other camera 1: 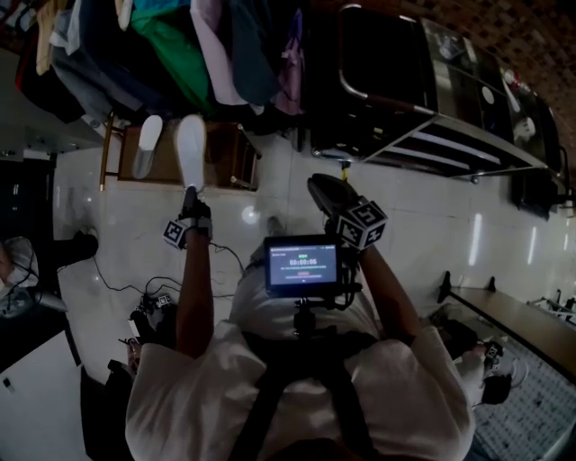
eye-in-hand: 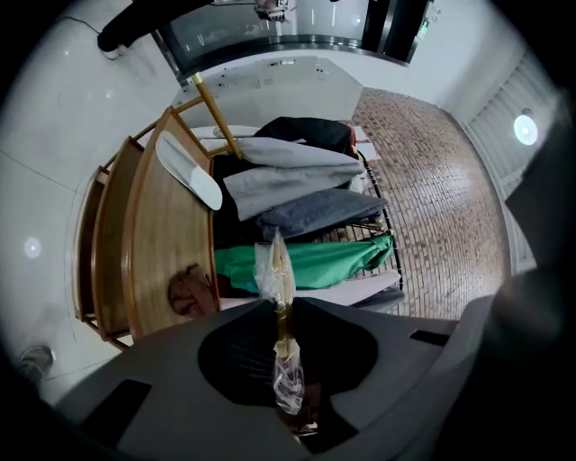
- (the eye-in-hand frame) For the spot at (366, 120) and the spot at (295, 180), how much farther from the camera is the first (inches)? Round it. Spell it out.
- Twenty-three inches.
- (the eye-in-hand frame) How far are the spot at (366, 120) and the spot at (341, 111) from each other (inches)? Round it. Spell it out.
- Fifteen inches.
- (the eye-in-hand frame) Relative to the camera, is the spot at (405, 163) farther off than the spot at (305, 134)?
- Yep.
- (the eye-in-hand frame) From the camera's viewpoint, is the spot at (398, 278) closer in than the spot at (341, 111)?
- Yep.
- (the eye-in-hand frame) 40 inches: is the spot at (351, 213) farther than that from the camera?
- Nope.
